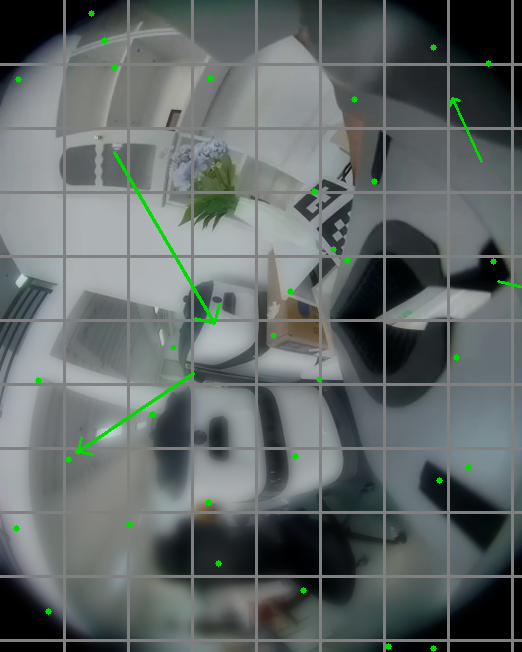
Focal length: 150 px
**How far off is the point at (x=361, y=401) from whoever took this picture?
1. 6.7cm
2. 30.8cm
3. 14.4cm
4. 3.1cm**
1. 6.7cm

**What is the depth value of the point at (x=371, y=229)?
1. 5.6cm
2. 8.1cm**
1. 5.6cm

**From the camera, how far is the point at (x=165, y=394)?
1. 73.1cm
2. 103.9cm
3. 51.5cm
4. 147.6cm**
2. 103.9cm

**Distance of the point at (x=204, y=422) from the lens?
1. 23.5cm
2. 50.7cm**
2. 50.7cm

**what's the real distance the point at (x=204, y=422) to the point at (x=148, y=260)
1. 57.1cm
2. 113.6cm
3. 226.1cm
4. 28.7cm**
2. 113.6cm

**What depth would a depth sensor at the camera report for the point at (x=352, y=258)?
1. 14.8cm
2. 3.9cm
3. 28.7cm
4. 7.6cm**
4. 7.6cm

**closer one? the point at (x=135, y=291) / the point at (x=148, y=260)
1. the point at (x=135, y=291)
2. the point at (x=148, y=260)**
2. the point at (x=148, y=260)

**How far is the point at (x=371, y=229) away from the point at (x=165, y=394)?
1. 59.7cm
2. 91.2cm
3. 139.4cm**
3. 139.4cm

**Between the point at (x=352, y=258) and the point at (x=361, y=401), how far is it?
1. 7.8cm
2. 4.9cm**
1. 7.8cm

